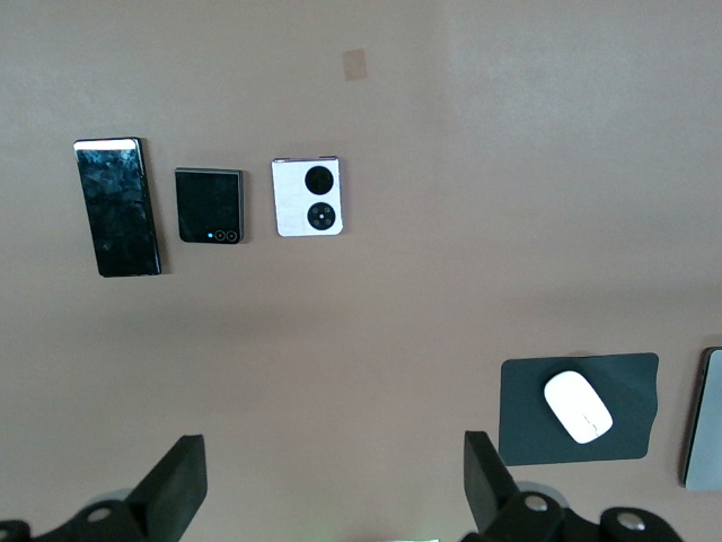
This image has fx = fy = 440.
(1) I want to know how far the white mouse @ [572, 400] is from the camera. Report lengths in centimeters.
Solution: approximately 55 cm
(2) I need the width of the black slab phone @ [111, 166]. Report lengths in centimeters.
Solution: approximately 7 cm
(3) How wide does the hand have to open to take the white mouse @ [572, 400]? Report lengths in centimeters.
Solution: approximately 6 cm
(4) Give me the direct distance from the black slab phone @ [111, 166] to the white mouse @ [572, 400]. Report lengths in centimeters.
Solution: approximately 62 cm
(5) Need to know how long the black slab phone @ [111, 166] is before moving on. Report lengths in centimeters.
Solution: approximately 16 cm
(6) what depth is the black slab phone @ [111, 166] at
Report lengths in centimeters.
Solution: approximately 48 cm
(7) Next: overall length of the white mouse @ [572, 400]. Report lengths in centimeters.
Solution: approximately 10 cm
